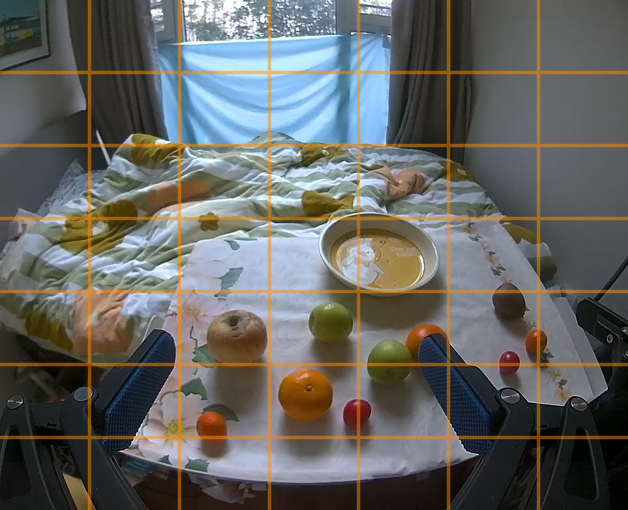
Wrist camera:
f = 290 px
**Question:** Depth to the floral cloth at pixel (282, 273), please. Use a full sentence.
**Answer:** From the look of it, the floral cloth at pixel (282, 273) is 0.46 metres from the camera.

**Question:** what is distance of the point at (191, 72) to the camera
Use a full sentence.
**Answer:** Along the camera's viewing axis, the point at (191, 72) is 1.27 metres out.

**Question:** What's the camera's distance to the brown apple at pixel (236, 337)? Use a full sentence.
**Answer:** From the viewpoint of this photo, the brown apple at pixel (236, 337) is 0.30 metres away.

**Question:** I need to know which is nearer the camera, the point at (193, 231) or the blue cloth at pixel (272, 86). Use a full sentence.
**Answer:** Of the point at (193, 231) and the blue cloth at pixel (272, 86), the shallower in depth is the point at (193, 231).

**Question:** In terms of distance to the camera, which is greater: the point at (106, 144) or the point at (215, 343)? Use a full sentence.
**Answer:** As for the point at (106, 144) and the point at (215, 343), the farther away is the point at (106, 144).

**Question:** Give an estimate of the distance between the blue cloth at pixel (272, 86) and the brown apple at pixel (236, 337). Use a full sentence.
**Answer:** The distance of the blue cloth at pixel (272, 86) from the brown apple at pixel (236, 337) is about 1.50 metres.

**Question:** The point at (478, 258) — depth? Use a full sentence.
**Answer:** From the look of it, the point at (478, 258) is 0.49 metres from the camera.

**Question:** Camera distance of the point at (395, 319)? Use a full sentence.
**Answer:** The z-distance from the camera to the point at (395, 319) is 0.39 metres.

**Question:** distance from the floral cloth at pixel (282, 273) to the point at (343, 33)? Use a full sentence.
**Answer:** The real-world distance between the floral cloth at pixel (282, 273) and the point at (343, 33) is approximately 1.46 metres.

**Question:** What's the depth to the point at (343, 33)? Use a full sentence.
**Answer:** The range from the camera to the point at (343, 33) is 1.22 metres.

